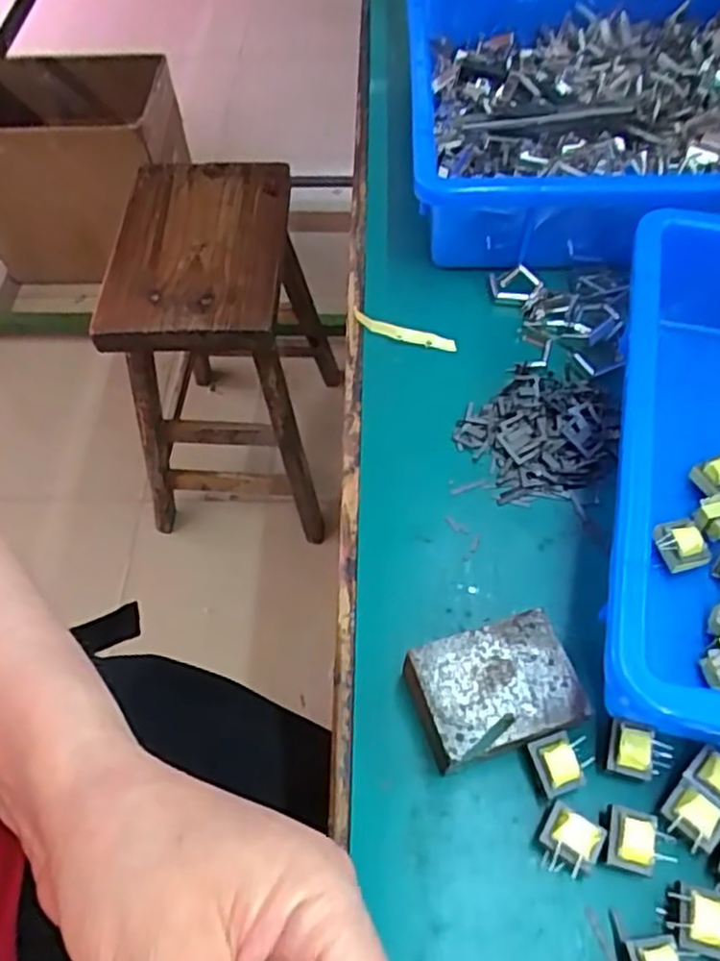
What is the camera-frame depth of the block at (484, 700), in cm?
26.3
